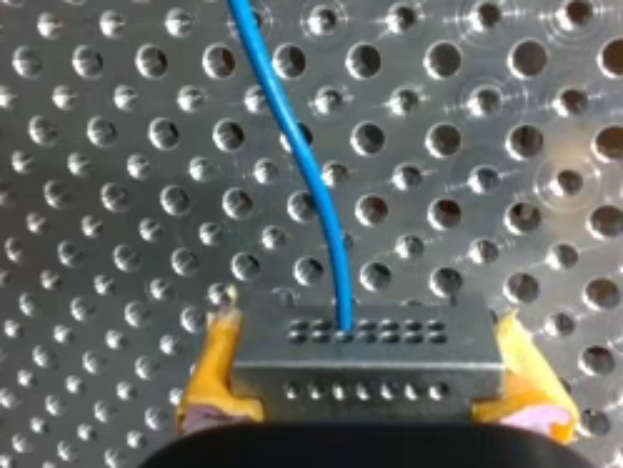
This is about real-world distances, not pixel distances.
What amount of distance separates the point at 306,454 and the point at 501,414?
0.130 feet

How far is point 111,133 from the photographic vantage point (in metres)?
0.226

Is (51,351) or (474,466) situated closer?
(474,466)

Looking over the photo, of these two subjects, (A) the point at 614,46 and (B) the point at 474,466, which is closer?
(B) the point at 474,466

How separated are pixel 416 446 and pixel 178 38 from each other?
149 mm

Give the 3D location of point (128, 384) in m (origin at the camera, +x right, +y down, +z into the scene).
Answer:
(-0.062, 0.051, 0.262)

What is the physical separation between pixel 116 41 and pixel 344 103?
2.60 inches

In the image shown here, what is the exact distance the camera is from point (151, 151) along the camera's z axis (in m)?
0.220

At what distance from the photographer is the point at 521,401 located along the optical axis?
4.30 inches

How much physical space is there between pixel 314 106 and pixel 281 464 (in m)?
0.130

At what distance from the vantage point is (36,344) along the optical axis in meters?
0.265

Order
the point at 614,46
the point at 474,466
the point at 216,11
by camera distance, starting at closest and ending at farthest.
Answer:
the point at 474,466
the point at 614,46
the point at 216,11

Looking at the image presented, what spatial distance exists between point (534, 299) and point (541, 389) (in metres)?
0.093

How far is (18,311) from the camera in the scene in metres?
0.262

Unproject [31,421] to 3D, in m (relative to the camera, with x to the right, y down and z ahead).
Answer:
(-0.102, 0.068, 0.282)

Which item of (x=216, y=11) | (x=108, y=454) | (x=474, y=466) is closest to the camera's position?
(x=474, y=466)

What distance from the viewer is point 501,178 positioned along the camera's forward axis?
0.188 metres

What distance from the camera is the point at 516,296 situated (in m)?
0.200

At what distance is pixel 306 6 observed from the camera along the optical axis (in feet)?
0.617

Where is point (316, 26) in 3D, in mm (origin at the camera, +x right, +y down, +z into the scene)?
(1, -52, 190)

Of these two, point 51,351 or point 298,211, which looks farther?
point 51,351

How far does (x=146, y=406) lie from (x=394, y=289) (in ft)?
0.338

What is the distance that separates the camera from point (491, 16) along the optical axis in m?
0.175
